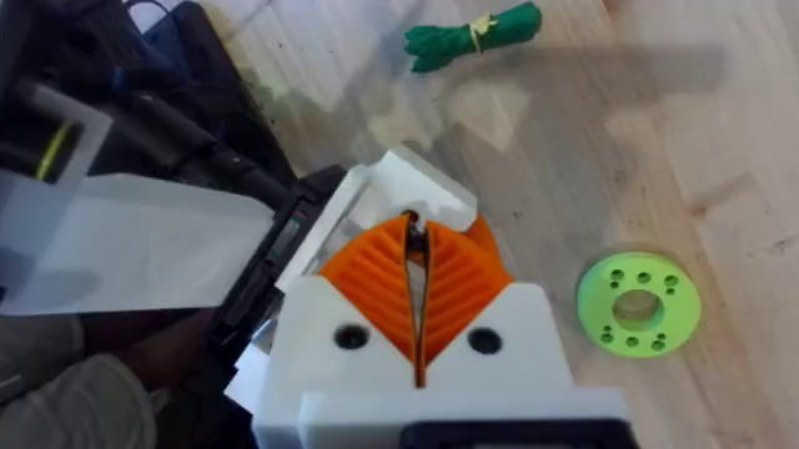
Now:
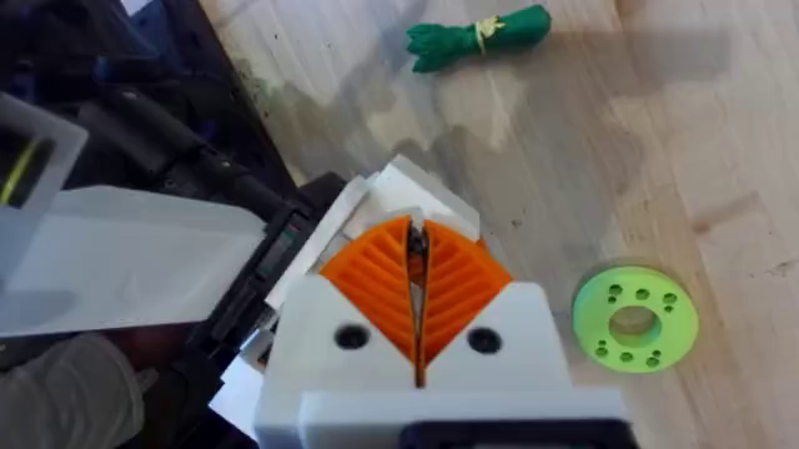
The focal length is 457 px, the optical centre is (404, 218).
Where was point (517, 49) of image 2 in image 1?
[510, 45]
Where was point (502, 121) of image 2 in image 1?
[500, 116]
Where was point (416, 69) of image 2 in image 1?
[415, 69]
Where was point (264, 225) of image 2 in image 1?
[272, 213]
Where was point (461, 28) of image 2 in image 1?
[456, 28]
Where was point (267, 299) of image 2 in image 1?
[277, 284]
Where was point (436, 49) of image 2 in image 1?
[433, 48]
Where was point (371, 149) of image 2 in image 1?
[374, 148]
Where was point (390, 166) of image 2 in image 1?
[390, 153]
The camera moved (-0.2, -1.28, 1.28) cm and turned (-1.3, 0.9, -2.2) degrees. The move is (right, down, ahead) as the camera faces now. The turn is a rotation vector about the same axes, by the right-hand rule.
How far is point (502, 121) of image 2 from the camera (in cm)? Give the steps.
Match in image 1: (500, 116)
Lens distortion: small
Corrected for the turn = (500, 116) rotated by (1.3, -0.9, 2.2) degrees = (497, 109)
Shift in y = 109 - 121 = -12 px
Pixels from centre = 109 - 218 = -109 px
Depth = (focal length * move down - pixels from centre * move ahead) / shift = (457 * (-1.28) - (-109) * 1.28) / (-12) = (-584.96 - (-139.52)) / (-12) = -445.44 / (-12) = 37.1 cm
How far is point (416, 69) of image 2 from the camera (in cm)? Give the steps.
Match in image 1: (415, 69)
Lens distortion: small
Corrected for the turn = (415, 69) rotated by (1.3, -0.9, 2.2) degrees = (414, 58)
Shift in y = 58 - 69 = -11 px
Pixels from centre = 58 - 218 = -160 px
Depth = (focal length * move down - pixels from centre * move ahead) / shift = (457 * (-1.28) - (-160) * 1.28) / (-11) = (-584.96 - (-204.8)) / (-11) = -380.16 / (-11) = 34.6 cm
